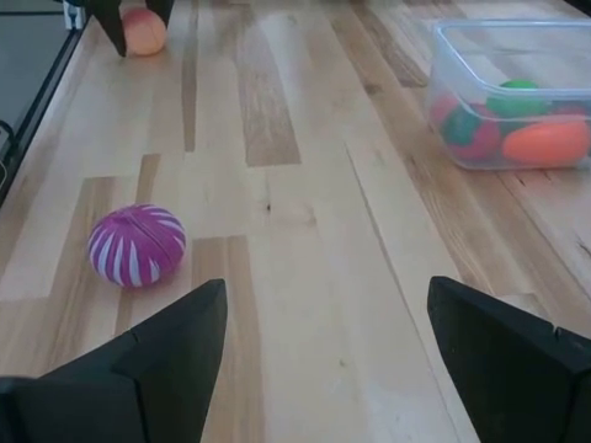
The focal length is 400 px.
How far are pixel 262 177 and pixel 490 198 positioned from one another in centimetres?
18.4

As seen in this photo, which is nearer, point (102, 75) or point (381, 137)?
point (381, 137)

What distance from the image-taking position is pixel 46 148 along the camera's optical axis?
0.342 metres

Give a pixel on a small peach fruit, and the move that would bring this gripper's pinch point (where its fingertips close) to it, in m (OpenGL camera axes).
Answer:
(145, 30), offset (-0.174, 0.231, -0.330)

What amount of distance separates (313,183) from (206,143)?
0.348 ft

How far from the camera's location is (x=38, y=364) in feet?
0.706

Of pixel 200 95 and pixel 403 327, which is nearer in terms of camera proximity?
pixel 403 327

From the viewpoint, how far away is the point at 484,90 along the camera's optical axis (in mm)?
277

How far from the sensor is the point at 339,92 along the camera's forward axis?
0.423m

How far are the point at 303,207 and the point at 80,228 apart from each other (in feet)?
0.531

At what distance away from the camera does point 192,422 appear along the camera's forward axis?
7.9 cm

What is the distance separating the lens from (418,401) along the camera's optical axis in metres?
0.212

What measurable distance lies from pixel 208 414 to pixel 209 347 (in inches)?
5.36

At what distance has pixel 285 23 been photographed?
0.540 metres

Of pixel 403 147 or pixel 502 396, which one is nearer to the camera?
pixel 502 396

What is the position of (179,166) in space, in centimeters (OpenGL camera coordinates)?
(-9.7, 4.5, -33.2)

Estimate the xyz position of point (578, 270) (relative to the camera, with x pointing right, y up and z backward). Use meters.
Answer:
(0.196, -0.034, -0.278)

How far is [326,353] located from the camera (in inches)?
8.98
